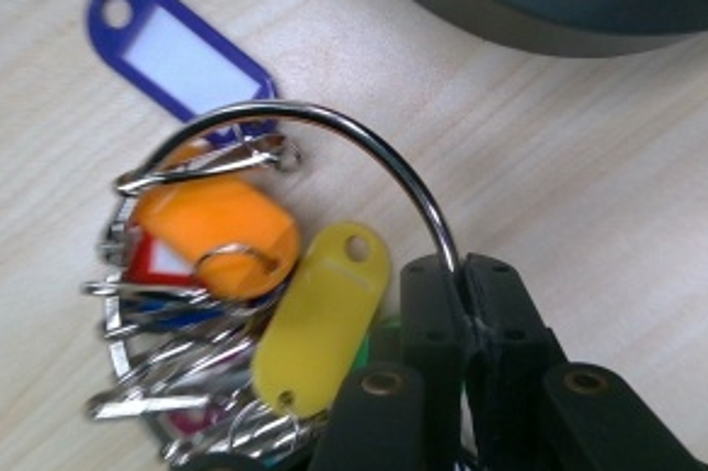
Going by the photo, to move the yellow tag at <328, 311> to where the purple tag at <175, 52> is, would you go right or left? left
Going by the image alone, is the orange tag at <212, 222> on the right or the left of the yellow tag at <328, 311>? left
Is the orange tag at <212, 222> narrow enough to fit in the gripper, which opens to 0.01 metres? no
